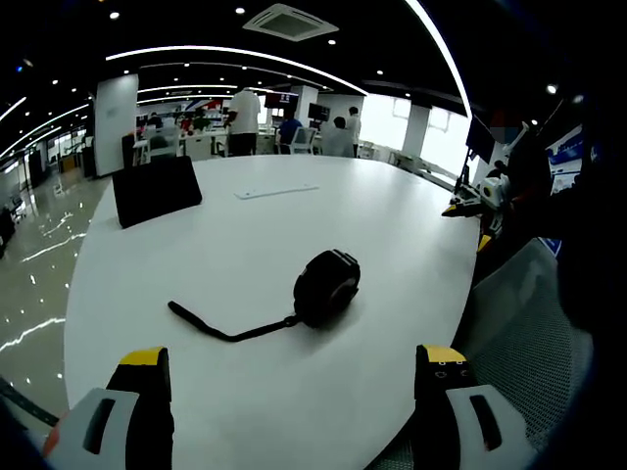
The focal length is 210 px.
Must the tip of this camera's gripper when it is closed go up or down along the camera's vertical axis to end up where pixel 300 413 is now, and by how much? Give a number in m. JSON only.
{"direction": "down", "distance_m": 0.107}

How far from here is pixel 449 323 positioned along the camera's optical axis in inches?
10.36

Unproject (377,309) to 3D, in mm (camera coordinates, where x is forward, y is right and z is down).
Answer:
(282, 112, 93)

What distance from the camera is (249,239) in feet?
1.27

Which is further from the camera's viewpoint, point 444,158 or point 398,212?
point 444,158

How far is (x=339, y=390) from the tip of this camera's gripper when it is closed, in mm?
122

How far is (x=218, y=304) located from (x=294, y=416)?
172 mm

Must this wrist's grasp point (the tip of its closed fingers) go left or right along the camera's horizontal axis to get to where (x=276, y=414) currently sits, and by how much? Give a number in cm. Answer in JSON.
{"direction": "left", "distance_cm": 2.8}

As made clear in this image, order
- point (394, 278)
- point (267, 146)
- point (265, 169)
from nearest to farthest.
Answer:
point (394, 278)
point (265, 169)
point (267, 146)

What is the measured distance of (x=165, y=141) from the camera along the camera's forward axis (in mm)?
2182

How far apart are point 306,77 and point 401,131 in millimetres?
3174

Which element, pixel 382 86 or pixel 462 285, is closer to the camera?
pixel 462 285

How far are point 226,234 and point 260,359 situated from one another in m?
0.26

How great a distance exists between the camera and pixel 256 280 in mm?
303

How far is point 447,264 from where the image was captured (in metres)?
0.40

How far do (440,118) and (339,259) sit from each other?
6.07m

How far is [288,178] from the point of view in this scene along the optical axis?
72.7cm

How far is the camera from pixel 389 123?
4935mm

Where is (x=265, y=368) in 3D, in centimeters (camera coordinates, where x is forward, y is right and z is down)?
(19.6, -4.0, 13.2)

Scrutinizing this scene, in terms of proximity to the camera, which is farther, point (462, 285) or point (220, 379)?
point (462, 285)

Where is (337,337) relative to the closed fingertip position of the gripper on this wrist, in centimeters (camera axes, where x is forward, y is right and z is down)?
(12.5, 4.1, 5.5)

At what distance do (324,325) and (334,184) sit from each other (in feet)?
1.95

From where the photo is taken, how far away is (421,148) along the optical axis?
4468 mm

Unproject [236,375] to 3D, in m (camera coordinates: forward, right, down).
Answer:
(0.182, -0.069, 0.137)

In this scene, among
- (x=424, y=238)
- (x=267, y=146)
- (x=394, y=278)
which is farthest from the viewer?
(x=267, y=146)

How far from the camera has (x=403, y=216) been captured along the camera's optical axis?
1.927 ft

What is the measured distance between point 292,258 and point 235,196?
30.2cm
